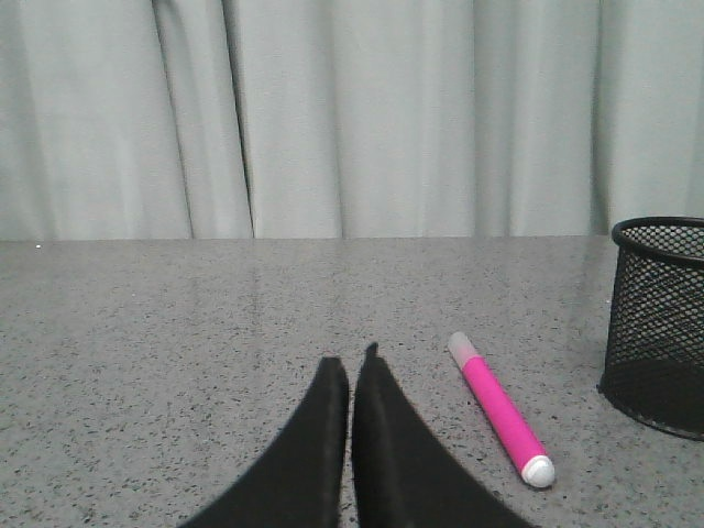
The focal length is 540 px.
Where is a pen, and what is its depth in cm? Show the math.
Pixel: (501, 410)
Edge pixels: (488, 418), (513, 403)
Apparent size = √((513 - 488)² + (418 - 403)²) = 29 px
Actual size ≈ 1.6 cm
Depth = focal length · actual size / apparent size = 540 · 1.6 / 29 = 29.8 cm
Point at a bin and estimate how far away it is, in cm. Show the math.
Pixel: (660, 321)
Edge pixels: (651, 217), (651, 426)
Apparent size = 426 - 217 = 209 px
Actual size ≈ 11.9 cm
Depth = focal length · actual size / apparent size = 540 · 11.9 / 209 = 30.7 cm
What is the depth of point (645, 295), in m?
0.28
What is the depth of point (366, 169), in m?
0.65
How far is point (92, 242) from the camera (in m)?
0.64
